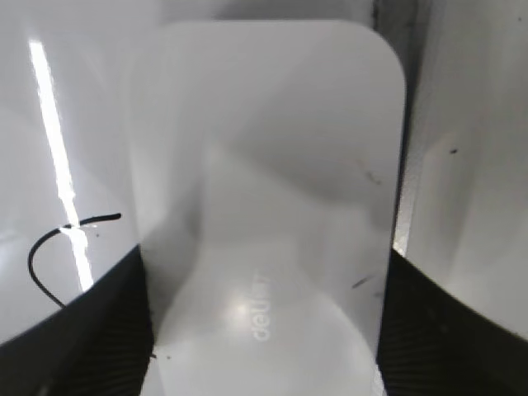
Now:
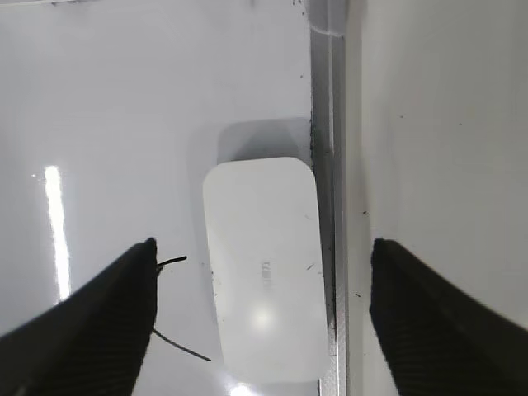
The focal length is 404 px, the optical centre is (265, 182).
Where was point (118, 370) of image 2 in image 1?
on the gripper
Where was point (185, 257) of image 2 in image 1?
[118, 215]
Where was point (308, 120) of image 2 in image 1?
out of view
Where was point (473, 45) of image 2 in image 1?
out of view
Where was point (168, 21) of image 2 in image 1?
out of view
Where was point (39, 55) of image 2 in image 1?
out of view
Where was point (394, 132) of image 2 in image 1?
out of view
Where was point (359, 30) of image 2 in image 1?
out of view
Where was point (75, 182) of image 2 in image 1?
out of view
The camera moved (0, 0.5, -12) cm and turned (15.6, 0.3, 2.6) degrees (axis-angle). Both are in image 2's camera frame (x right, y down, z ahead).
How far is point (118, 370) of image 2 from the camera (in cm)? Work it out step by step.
Same point in image 1: it moves with the camera, so can't triangulate
Estimated depth: about 8.6 cm
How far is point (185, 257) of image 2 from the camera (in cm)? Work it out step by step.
Same point in image 1: (118, 215)
Lens distortion: small
With the camera's turn undone = (118, 215) rotated by (-15.6, -0.3, -2.6) degrees = (110, 339)
Shift in y = 339 - 257 = 82 px
Pixels from centre = 339 - 182 = 157 px
Depth = (focal length * move down - pixels from centre * move ahead) / shift = (404 * 0.5 - 157 * (-12)) / 82 = (202 - (-1884)) / 82 = 2086 / 82 = 25.4 cm
